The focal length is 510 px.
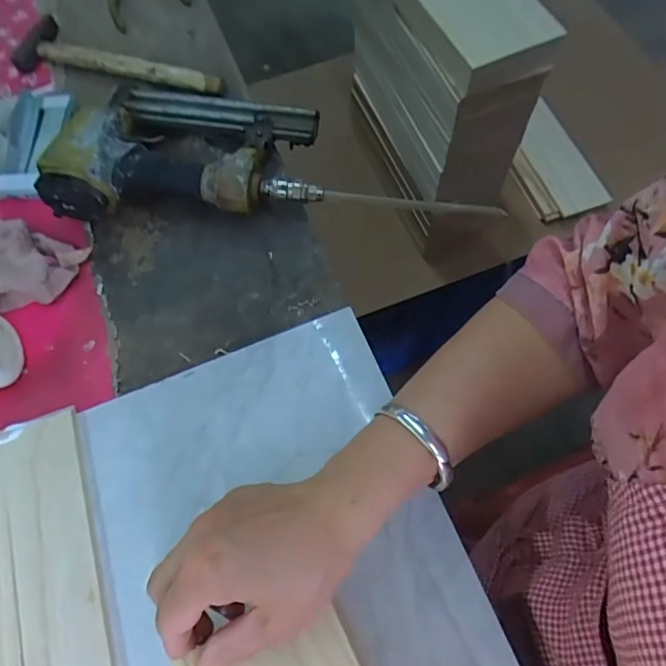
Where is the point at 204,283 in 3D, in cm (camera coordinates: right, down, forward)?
(-11.8, -4.5, 46.7)

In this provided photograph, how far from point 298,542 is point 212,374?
0.191 m

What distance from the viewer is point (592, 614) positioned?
0.337 m

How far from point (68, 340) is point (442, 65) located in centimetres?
44.9

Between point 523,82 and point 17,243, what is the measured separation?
516 mm

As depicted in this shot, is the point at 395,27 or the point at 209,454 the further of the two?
the point at 395,27

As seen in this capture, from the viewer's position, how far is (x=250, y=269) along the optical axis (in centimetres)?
46.7

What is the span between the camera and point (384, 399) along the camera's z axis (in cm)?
40.3

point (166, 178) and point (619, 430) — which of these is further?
point (166, 178)

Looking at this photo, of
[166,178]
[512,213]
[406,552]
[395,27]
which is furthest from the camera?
[512,213]

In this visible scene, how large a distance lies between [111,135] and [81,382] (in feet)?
0.756

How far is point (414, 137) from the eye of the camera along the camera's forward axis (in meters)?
0.660

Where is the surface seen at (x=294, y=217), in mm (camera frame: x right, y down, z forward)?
(-37, -109, 476)

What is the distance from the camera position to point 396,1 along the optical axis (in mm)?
559

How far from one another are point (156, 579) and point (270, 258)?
27.9 cm

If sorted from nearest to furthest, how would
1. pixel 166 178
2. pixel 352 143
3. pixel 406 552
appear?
pixel 406 552
pixel 166 178
pixel 352 143

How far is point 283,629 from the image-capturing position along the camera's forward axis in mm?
266

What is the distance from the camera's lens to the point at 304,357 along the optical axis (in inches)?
16.51

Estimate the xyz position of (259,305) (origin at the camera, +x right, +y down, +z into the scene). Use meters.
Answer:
(-0.066, -0.025, 0.459)

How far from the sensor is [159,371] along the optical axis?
44.1 centimetres

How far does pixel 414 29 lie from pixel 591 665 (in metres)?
0.591

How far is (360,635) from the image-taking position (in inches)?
13.73

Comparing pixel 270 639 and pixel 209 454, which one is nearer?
pixel 270 639
